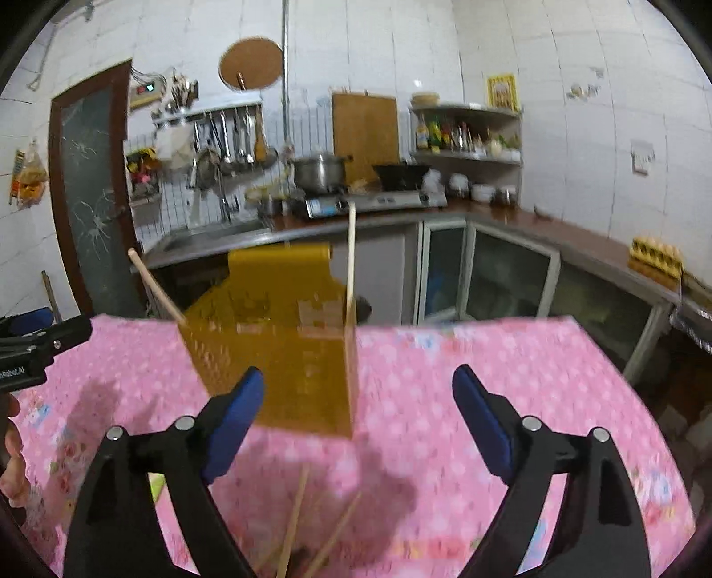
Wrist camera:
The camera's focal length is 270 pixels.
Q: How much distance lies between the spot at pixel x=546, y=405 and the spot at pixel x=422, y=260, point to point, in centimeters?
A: About 106.7 centimeters
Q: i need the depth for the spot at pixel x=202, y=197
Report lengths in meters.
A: About 1.237 meters
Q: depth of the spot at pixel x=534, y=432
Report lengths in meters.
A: About 0.061 meters
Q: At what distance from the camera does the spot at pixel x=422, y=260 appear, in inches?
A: About 49.9 inches
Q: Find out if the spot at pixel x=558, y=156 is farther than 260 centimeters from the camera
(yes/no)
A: No
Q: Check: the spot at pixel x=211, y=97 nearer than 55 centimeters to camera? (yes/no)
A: No
